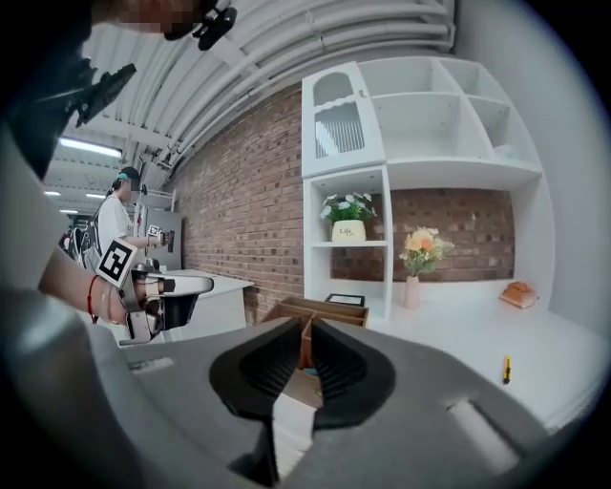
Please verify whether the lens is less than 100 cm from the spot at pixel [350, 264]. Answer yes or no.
yes
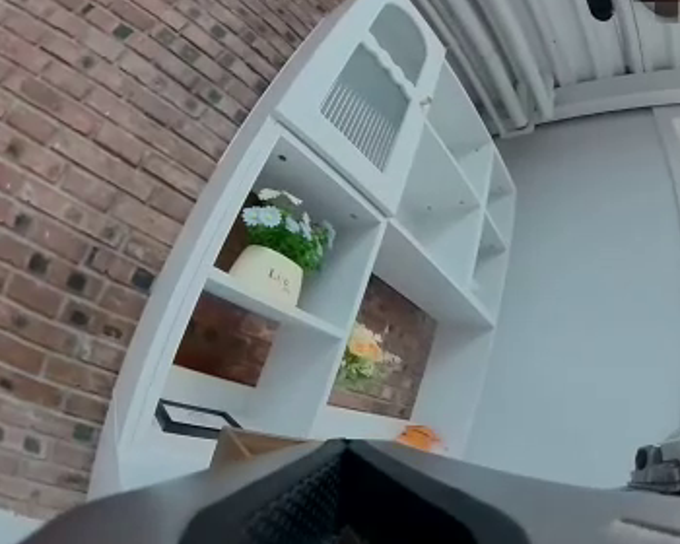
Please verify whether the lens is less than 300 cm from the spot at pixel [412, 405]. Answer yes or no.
yes
